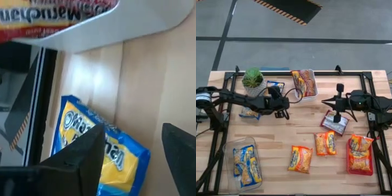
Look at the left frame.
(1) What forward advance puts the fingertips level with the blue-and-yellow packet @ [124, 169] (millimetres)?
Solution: 7 mm
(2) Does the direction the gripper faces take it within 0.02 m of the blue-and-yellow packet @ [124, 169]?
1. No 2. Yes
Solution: 1
